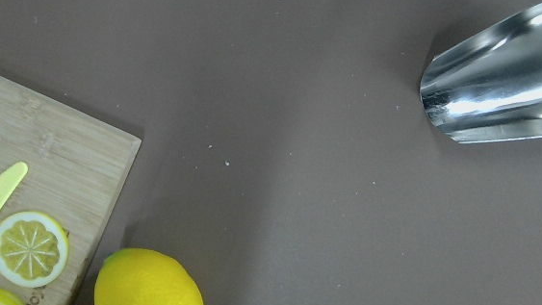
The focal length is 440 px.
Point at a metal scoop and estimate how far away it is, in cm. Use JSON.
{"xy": [533, 76], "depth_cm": 33.2}
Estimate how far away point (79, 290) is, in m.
0.353
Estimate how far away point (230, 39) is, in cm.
35.6
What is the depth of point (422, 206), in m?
0.354
